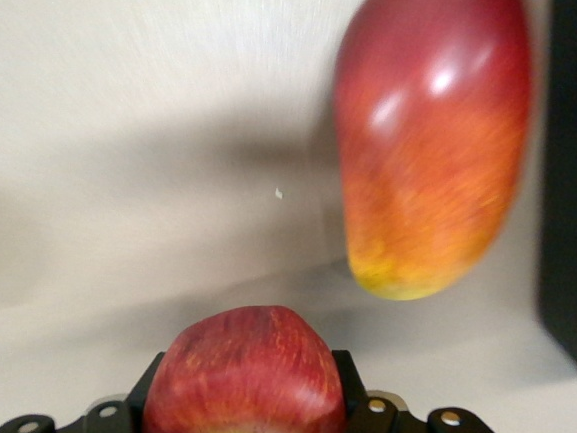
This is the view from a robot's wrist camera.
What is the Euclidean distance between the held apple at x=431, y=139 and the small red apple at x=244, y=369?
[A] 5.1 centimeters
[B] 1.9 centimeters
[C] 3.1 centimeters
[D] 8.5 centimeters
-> D
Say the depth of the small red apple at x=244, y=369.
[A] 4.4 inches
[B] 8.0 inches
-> A
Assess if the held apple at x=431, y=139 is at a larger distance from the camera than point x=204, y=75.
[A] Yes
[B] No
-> B
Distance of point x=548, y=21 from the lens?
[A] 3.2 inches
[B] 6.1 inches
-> B
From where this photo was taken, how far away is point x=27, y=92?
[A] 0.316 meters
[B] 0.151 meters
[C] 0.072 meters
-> B
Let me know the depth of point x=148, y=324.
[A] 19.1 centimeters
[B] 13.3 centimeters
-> A
